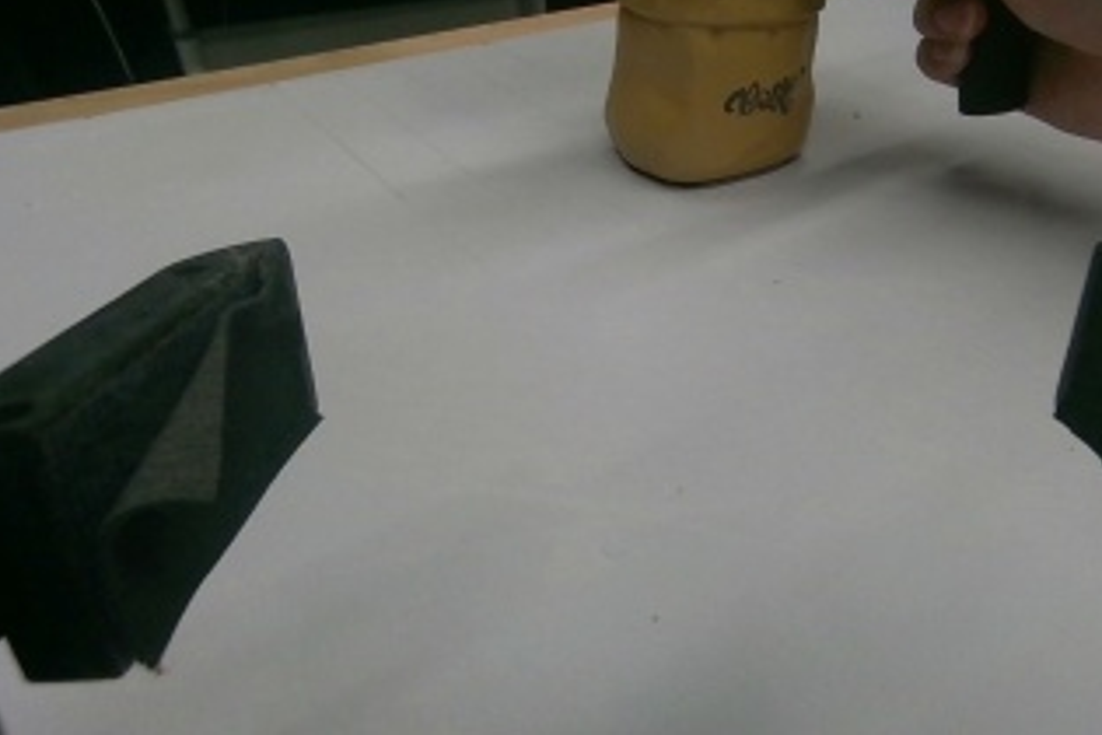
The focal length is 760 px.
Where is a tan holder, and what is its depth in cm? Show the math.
Location: (711, 96)
Opposite edges: (618, 51), (810, 70)
Apparent span = √((810 − 618)² + (70 − 51)²) = 193 px
Physical span ≈ 7.3 cm
Distance from the camera = focal length × physical span ÷ apparent span = 760 × 7.3 ÷ 193 = 28.7 cm
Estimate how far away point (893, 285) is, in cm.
24.4
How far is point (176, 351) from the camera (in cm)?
6.6
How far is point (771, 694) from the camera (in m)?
0.14
